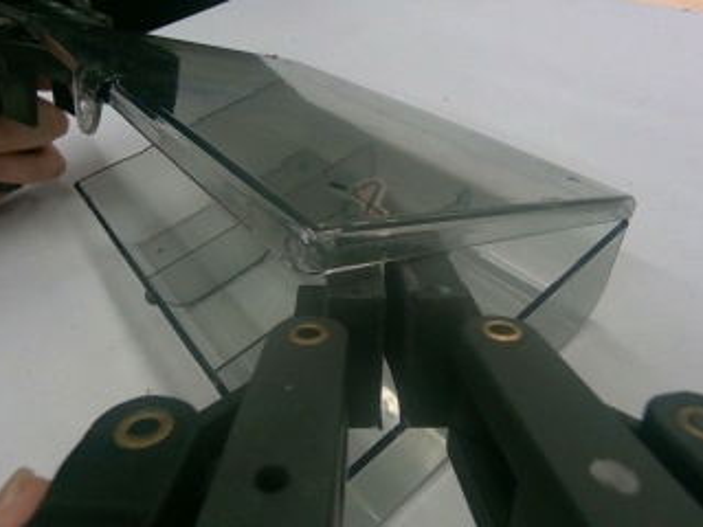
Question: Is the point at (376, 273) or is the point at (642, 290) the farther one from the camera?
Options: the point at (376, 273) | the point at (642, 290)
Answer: the point at (642, 290)

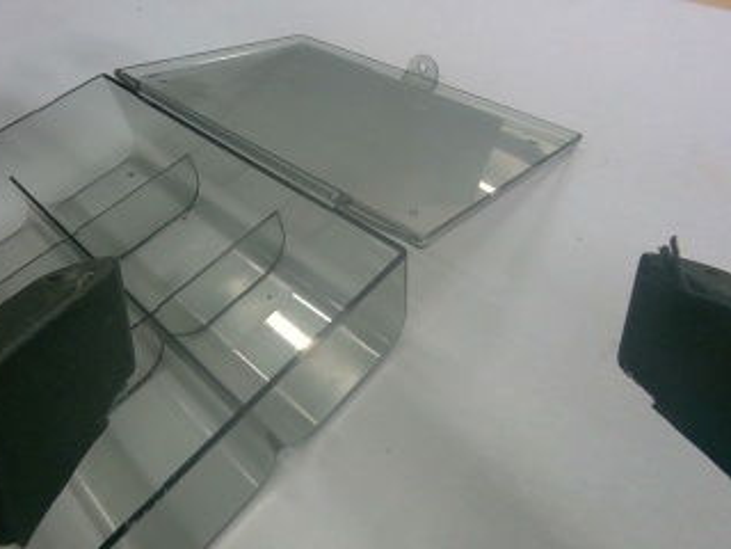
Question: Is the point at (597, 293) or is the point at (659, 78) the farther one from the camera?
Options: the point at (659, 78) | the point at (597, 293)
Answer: the point at (659, 78)

